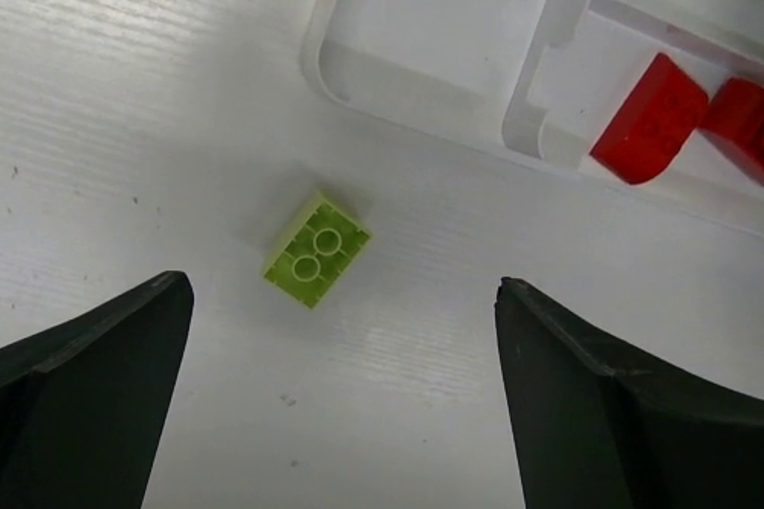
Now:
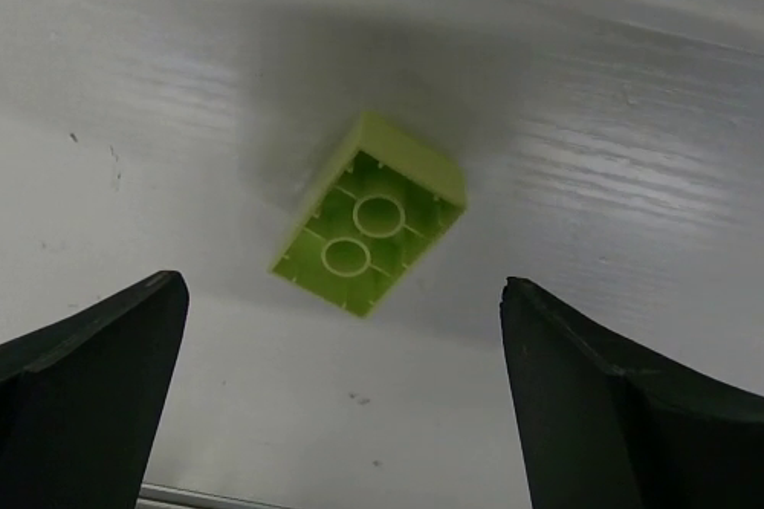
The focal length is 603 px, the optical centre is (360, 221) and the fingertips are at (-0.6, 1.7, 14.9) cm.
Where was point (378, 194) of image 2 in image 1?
[328, 229]
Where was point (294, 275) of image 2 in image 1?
[275, 280]
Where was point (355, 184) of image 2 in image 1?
[314, 223]
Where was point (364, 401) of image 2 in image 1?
[292, 402]
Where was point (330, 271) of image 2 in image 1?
[296, 278]
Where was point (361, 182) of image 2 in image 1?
[318, 222]
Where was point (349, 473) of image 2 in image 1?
[272, 476]
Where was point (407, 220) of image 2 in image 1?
[341, 245]
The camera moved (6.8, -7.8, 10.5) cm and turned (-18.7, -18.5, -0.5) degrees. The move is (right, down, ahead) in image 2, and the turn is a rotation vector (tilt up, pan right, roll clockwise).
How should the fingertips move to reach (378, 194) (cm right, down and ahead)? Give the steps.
Same point in image 1: (328, 229)
Lens distortion: small
Corrected for the turn = (328, 229) rotated by (18.7, 18.5, 0.5) degrees = (533, 21)
Disparity in y = 21 − 194 = -173 px
Pixels from centre = 21 − 221 = -200 px
Depth = (focal length × move down − pixels from centre × move ahead) / disparity = (603 × (-7.8) − (-200) × 10.5) / (-173) = (-4703.4 − (-2100)) / (-173) = -2603.4 / (-173) = 15.0 cm
Right of the camera = (x − centre x) × depth / focal length = (378 − 360) × 15.0 / 603 = 0.4 cm
Down from the camera = (y − centre y) × depth / focal length = (194 − 221) × 15.0 / 603 = -0.7 cm
From the fingertips = (right, down, depth) − fingertips = (0.4, -0.7, 15.0) − (-0.6, 1.7, 14.9) = (1.0, -2.4, 0.1) cm
Is that point where the fingertips would close? no
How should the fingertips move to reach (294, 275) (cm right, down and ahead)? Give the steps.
Same point in image 1: (275, 280)
Lens distortion: small
Corrected for the turn = (275, 280) rotated by (18.7, 18.5, 0.5) degrees = (474, 79)
Disparity in y = 79 − 275 = -196 px
Pixels from centre = 79 − 221 = -142 px
Depth = (focal length × move down − pixels from centre × move ahead) / disparity = (603 × (-7.8) − (-142) × 10.5) / (-196) = (-4703.4 − (-1491)) / (-196) = -3212.4 / (-196) = 16.4 cm
Right of the camera = (x − centre x) × depth / focal length = (294 − 360) × 16.4 / 603 = -1.8 cm
Down from the camera = (y − centre y) × depth / focal length = (275 − 221) × 16.4 / 603 = 1.5 cm
From the fingertips = (right, down, depth) − fingertips = (-1.8, 1.5, 16.4) − (-0.6, 1.7, 14.9) = (-1.2, -0.2, 1.5) cm
Is that point where the fingertips would close? maybe
